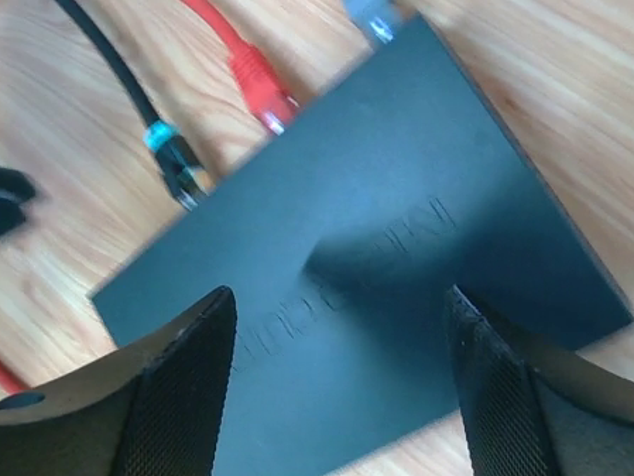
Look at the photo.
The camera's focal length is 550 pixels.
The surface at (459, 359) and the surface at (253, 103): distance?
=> Approximately 10.2 cm.
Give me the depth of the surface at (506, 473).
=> Approximately 9.8 cm.
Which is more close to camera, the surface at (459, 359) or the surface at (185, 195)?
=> The surface at (459, 359).
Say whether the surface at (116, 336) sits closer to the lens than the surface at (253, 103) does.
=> No.
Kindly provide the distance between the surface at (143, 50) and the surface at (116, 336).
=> Approximately 11.1 cm.
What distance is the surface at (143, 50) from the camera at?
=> Approximately 21.6 cm.
